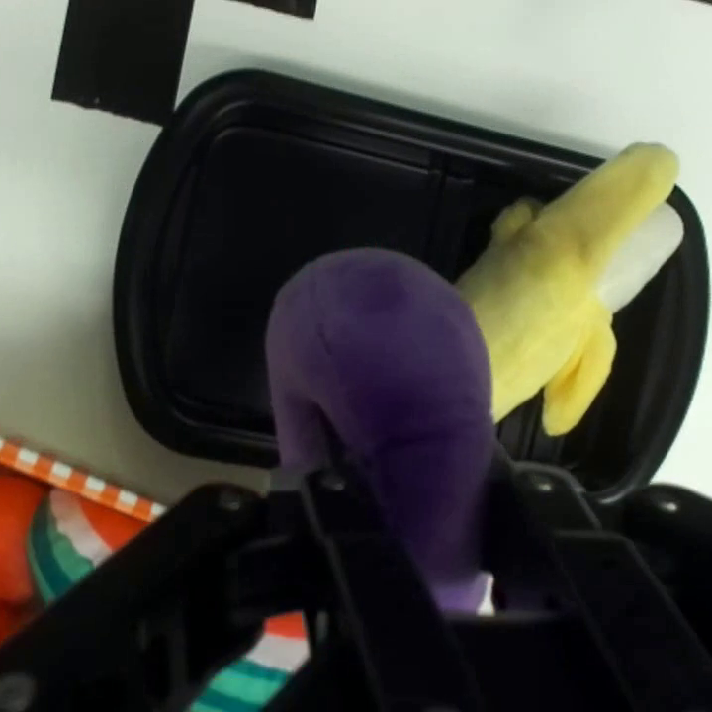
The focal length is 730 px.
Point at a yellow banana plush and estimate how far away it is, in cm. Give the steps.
Location: (528, 285)
Edge pixels: (502, 418), (586, 176)
Span in pixels = √((586 − 502)² + (418 − 176)²) = 256 px
Actual span ≈ 9.6 cm
Depth = focal length × actual span / span in pixels = 730 × 9.6 / 256 = 27.4 cm
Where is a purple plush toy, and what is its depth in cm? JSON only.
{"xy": [379, 369], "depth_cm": 14.9}
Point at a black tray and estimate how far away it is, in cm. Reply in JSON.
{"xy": [296, 171], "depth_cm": 31.4}
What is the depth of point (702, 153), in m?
0.35
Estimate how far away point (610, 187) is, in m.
0.26
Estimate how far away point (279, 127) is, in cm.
30.5
